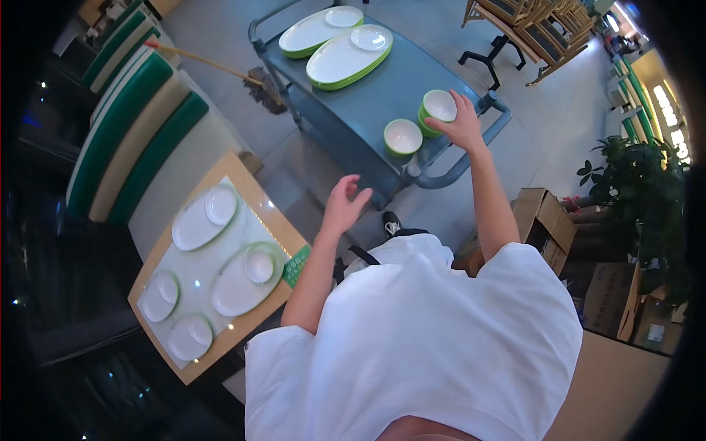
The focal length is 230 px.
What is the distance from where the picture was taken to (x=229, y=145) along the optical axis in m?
1.039

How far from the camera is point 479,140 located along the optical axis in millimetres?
384

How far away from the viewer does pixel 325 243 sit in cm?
43.8

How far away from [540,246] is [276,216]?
1213 mm

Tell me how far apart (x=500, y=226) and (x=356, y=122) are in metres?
0.527

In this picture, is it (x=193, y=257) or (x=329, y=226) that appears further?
(x=193, y=257)

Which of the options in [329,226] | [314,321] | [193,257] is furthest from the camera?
[193,257]

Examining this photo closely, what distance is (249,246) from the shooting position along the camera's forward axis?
0.730 m

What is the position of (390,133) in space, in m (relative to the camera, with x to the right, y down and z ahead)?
(0.100, -0.241, 0.592)

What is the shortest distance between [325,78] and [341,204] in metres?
0.471

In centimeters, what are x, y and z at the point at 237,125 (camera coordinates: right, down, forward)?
(-98.8, -80.0, 159.5)

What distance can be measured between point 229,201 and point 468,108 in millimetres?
798

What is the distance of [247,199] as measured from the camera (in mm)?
755

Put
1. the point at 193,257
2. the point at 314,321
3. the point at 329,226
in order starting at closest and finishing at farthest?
the point at 314,321
the point at 329,226
the point at 193,257

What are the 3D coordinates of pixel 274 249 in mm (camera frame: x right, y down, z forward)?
(-270, 98, 728)

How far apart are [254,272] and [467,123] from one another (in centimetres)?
72.8

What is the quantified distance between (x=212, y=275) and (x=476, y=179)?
0.871m

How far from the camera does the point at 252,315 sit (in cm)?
70.7

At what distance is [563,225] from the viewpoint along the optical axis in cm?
79.2

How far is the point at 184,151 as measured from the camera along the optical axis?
1.012m

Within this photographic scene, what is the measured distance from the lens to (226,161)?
2.497 ft
